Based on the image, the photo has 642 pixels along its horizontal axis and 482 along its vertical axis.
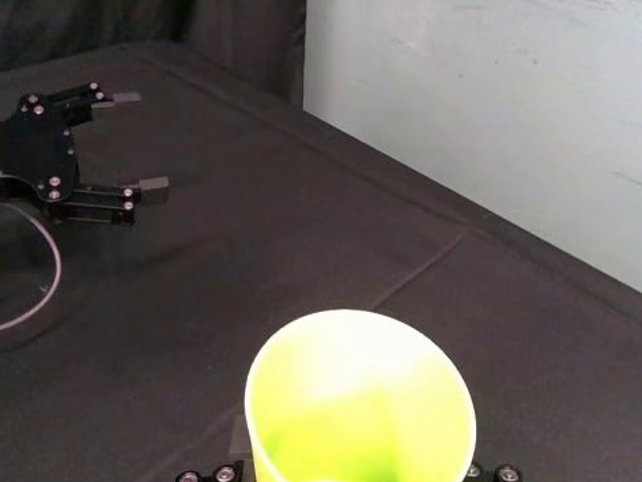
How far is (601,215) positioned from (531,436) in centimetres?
47.6

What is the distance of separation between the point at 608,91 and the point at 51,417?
26.45 inches

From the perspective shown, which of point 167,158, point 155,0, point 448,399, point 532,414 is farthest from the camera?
point 155,0

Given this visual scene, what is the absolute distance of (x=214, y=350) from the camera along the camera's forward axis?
0.372 m

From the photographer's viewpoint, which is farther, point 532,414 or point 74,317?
point 74,317

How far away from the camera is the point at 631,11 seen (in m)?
0.602

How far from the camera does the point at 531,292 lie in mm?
437

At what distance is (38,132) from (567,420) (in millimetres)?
386

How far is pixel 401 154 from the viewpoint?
93.8cm

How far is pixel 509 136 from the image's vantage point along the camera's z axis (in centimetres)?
77.1

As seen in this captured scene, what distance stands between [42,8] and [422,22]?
0.526 metres

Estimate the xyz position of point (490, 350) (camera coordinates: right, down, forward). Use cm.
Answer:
(12.3, 8.0, 38.8)

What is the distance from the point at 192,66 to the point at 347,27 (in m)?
0.303

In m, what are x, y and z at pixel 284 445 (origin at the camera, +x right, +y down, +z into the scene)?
(-0.012, 0.068, 0.176)

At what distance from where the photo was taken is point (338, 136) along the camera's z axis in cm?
61.3

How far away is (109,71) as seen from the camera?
713mm

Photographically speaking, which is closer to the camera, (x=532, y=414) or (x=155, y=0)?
(x=532, y=414)

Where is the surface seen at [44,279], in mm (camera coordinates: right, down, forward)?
(-217, 30, 412)

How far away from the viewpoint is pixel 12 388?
337 millimetres

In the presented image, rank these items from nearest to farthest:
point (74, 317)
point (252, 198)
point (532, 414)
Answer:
point (532, 414) < point (74, 317) < point (252, 198)

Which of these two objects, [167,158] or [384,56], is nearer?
[167,158]

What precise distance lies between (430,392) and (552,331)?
288 millimetres

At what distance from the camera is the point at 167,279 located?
0.422 m
